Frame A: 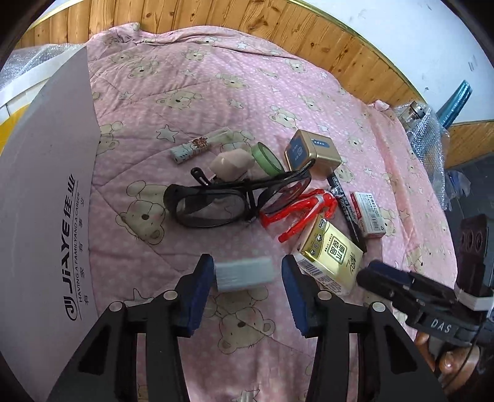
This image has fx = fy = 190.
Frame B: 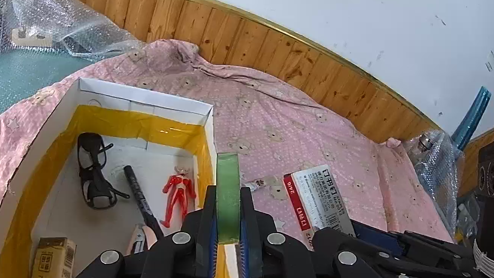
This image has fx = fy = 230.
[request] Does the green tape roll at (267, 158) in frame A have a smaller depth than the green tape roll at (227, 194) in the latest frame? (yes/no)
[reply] No
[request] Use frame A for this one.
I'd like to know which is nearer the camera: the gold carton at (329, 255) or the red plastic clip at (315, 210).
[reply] gold carton
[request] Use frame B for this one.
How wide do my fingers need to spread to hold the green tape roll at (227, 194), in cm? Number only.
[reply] 1.0
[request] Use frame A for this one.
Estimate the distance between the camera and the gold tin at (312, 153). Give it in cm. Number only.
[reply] 19.6
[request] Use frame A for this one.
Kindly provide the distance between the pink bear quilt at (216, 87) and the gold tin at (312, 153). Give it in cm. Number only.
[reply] 21.1
